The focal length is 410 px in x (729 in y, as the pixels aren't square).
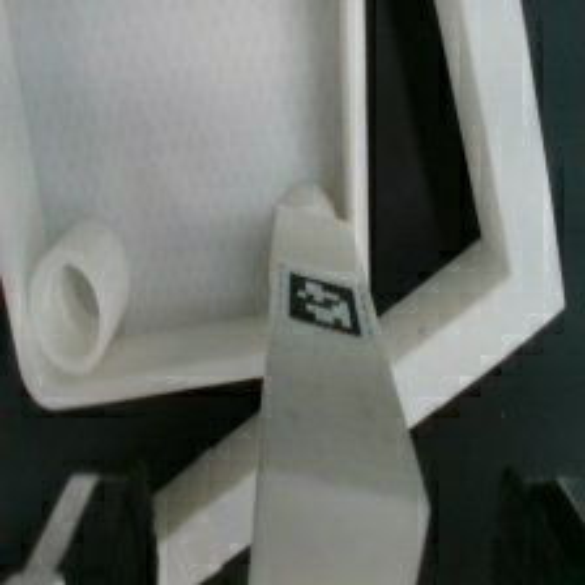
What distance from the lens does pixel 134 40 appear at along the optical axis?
7.01 inches

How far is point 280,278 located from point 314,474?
0.054 m

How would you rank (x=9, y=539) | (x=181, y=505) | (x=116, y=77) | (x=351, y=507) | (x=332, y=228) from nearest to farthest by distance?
(x=351, y=507), (x=332, y=228), (x=116, y=77), (x=181, y=505), (x=9, y=539)

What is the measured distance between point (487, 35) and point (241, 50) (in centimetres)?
9.9

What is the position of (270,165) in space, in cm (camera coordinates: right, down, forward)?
(-1.2, -3.2, 19.0)

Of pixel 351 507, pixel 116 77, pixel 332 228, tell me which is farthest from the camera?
pixel 116 77

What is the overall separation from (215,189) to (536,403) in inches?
7.09

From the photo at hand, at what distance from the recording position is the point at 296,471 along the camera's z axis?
2.91 inches

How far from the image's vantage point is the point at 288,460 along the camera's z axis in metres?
0.075

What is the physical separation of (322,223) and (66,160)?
0.390 ft

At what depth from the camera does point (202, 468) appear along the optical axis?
216 millimetres

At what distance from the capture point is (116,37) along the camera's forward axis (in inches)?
6.99

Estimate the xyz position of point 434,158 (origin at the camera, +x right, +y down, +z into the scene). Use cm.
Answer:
(6.5, -3.4, 19.4)

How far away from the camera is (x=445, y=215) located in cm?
20.0

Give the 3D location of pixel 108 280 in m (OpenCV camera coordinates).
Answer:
(-0.082, -0.002, 0.181)

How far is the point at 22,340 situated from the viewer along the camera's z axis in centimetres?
17.8

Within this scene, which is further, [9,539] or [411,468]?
[9,539]

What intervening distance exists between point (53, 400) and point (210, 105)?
102 mm

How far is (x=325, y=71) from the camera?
0.182 metres

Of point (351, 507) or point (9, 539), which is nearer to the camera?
point (351, 507)

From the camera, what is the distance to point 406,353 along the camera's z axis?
183 mm

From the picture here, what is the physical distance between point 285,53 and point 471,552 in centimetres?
18.9

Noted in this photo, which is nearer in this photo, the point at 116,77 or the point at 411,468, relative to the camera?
the point at 411,468
